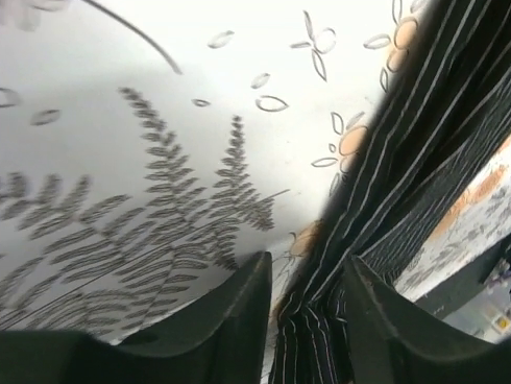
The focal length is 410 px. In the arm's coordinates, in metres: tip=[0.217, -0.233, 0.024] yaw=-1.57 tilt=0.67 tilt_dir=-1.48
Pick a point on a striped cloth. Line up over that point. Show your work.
Striped cloth: pixel (509, 21)
Spot straight below the gripper: (288, 244)
Error right in the picture: about 0.085 m
Error up in the picture: about 0.066 m
Picture right, in the arm's axes = (cos(yaw), sin(yaw)) = (cos(-1.57), sin(-1.57)) = (0.001, -1.000)
Picture up, in the arm's axes = (-sin(yaw), cos(yaw)) = (1.000, 0.001)
Move = error right * picture right + error up * picture up = 0.085 * (0.001, -1.000) + 0.066 * (1.000, 0.001) = (0.066, -0.085) m
New position = tip + move = (0.217, -0.233) + (0.066, -0.085) = (0.283, -0.318) m
Length of the move = sqrt(0.066^2 + (-0.085)^2) = 0.108 m
Lined up before moving (within 0.02 m)? 0.108 >= 0.02, so no
